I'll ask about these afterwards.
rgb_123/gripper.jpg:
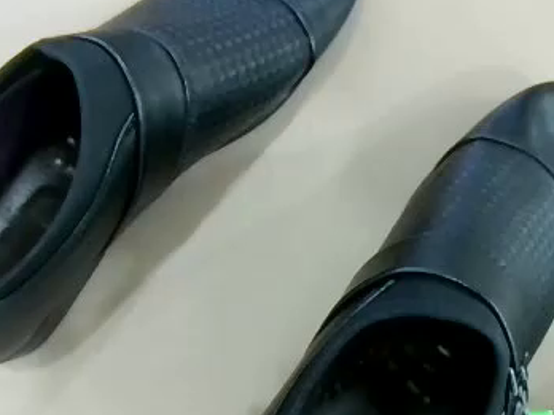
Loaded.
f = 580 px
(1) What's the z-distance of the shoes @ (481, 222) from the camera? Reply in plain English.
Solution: The z-distance from the camera to the shoes @ (481, 222) is 8.2 inches.
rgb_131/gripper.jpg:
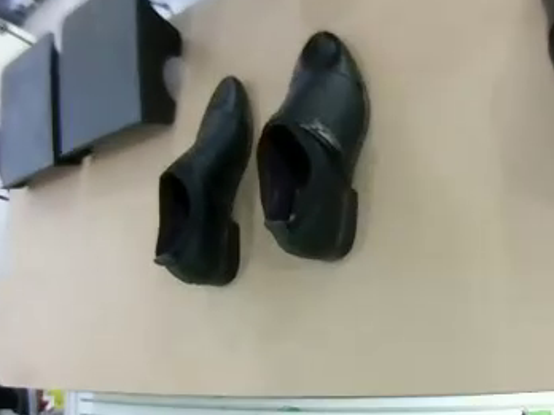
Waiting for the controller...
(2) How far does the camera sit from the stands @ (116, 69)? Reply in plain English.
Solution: In camera coordinates, the stands @ (116, 69) have a depth of 32.7 inches.
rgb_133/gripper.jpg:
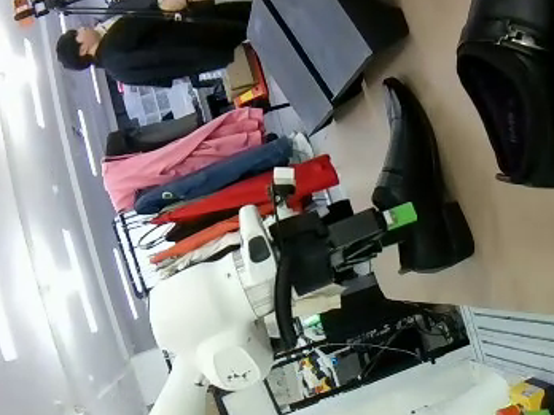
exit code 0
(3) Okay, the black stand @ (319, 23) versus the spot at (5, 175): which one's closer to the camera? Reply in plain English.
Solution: Of the black stand @ (319, 23) and the spot at (5, 175), the one in front from the camera's view is the black stand @ (319, 23).
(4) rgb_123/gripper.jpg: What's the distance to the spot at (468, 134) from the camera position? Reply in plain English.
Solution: The estimated depth of the spot at (468, 134) from the camera is 10.1 inches.
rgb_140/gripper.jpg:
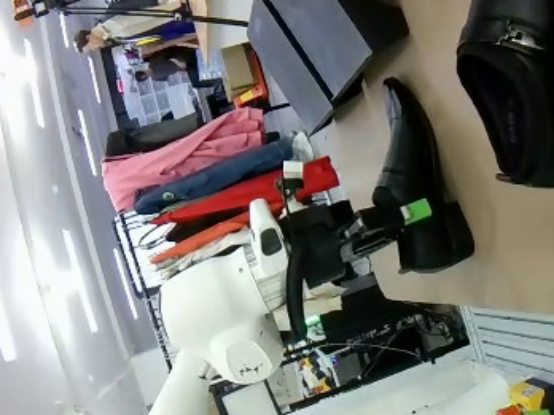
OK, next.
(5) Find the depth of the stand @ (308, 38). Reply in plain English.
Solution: The stand @ (308, 38) is at a depth of 34.3 inches.
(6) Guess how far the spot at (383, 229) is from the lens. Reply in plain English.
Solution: The spot at (383, 229) appears at a camera distance of 27.9 inches.
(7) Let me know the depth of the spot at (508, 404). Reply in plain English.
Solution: From the viewpoint of this photo, the spot at (508, 404) is 37.7 inches away.
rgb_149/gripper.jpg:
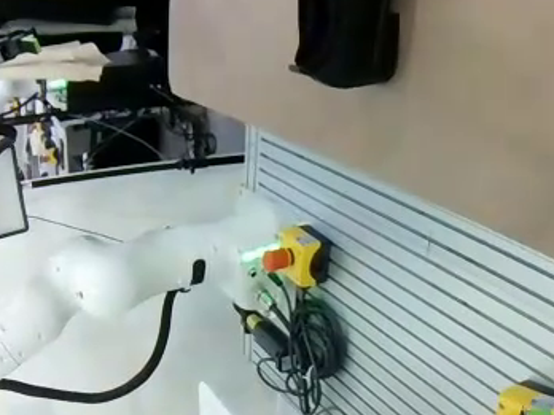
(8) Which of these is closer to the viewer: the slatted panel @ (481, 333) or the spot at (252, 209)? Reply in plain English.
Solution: Of the slatted panel @ (481, 333) and the spot at (252, 209), the camera is closer to the slatted panel @ (481, 333).
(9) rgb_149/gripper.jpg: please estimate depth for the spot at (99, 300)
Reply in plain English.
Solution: The image puts the spot at (99, 300) at a depth of 34.6 inches.
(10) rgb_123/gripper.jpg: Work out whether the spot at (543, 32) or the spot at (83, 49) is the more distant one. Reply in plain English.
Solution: Given the spot at (543, 32) and the spot at (83, 49), the farther one from the lens is the spot at (543, 32).
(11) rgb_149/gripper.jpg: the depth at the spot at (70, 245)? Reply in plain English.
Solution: The camera depth at the spot at (70, 245) is 36.1 inches.
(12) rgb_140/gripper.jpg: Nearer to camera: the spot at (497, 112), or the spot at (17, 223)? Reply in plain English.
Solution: In the comparison between the spot at (497, 112) and the spot at (17, 223), the closer to the camera is the spot at (497, 112).
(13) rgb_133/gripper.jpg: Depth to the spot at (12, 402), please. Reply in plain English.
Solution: The spot at (12, 402) sits 126.7 inches from the camera.
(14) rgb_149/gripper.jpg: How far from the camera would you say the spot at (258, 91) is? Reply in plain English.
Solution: Looking through the camera, the spot at (258, 91) is about 31.8 inches away.
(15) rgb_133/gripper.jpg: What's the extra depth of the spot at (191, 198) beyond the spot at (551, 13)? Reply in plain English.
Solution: Measured from the camera, the spot at (191, 198) sits behind the spot at (551, 13) by 71.6 inches.
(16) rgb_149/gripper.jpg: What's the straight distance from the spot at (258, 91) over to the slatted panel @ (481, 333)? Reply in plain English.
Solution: The Euclidean distance from the spot at (258, 91) to the slatted panel @ (481, 333) measures 17.6 inches.
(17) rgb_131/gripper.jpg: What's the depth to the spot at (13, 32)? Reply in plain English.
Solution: Looking through the camera, the spot at (13, 32) is about 127.3 inches away.
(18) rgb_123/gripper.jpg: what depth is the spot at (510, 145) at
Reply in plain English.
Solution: Relative to the camera, the spot at (510, 145) sits at a depth of 9.5 inches.
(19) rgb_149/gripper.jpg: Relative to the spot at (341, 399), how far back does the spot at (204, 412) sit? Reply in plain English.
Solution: The additional distance from the camera to the spot at (204, 412), beyond the spot at (341, 399), is 14.1 inches.
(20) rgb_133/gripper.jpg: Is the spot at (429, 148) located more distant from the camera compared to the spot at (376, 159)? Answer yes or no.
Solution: no
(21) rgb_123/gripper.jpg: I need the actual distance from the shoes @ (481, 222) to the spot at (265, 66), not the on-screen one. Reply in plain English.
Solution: The distance of the shoes @ (481, 222) from the spot at (265, 66) is about 4.4 inches.
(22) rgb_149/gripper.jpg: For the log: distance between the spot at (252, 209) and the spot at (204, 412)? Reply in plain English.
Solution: The spot at (252, 209) and the spot at (204, 412) sit about 22.4 inches from each other.
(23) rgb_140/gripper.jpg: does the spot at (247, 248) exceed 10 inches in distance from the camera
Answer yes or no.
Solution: yes
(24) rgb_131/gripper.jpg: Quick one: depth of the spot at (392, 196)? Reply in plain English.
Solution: The estimated depth of the spot at (392, 196) from the camera is 22.9 inches.
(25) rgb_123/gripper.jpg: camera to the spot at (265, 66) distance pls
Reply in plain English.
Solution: The depth of the spot at (265, 66) is 9.6 inches.
